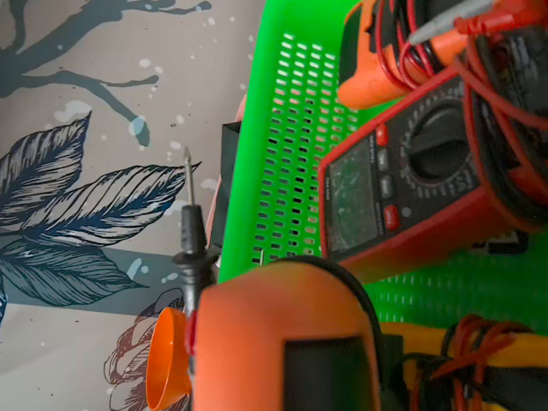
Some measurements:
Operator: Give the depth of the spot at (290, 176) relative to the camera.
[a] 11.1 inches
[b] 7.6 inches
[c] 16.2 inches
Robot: a
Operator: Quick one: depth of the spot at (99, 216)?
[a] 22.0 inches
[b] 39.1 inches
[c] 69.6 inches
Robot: a
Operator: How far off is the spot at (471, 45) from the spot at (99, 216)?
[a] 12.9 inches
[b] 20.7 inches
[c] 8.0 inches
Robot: b
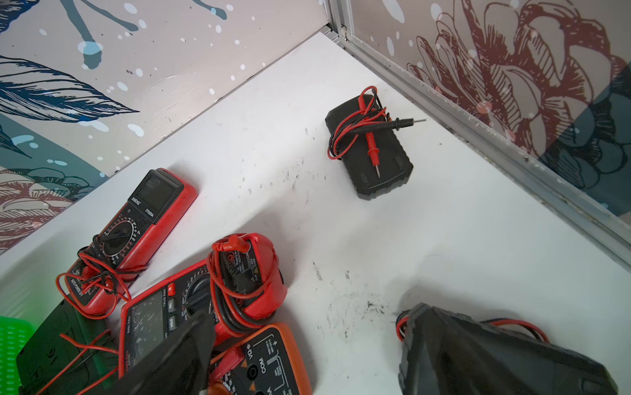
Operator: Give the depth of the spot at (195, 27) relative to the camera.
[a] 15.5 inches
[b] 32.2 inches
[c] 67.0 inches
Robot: a
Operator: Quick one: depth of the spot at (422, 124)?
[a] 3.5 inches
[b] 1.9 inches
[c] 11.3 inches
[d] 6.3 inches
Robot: c
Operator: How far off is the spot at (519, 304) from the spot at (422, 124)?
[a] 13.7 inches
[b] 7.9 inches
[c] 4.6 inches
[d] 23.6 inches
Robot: b
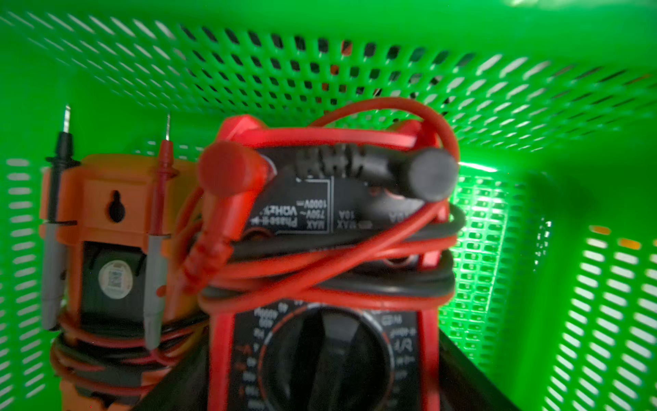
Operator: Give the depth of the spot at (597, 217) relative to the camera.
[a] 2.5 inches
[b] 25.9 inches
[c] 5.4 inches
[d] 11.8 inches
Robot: c
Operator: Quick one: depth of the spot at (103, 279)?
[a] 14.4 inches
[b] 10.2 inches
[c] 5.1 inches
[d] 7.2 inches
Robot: c
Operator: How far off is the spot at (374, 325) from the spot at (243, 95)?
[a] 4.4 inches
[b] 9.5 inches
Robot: a
